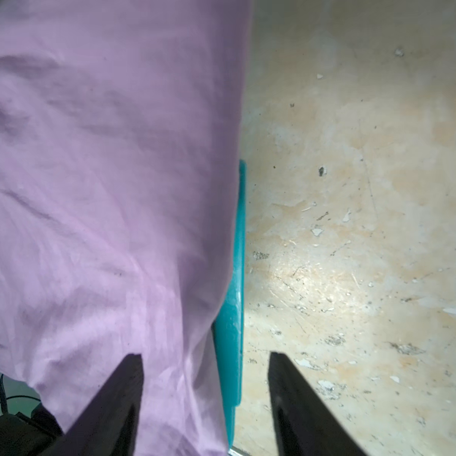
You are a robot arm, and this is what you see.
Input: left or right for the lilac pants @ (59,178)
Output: Easy: left.
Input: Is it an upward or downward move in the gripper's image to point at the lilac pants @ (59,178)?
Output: Up, as the camera sees it.
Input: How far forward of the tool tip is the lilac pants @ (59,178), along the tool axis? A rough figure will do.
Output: 0.05 m or so.
